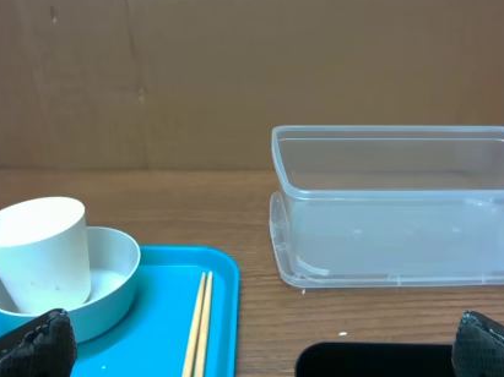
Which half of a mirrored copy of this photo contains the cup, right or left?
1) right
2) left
1) right
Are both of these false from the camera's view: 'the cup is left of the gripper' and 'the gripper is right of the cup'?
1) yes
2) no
2) no
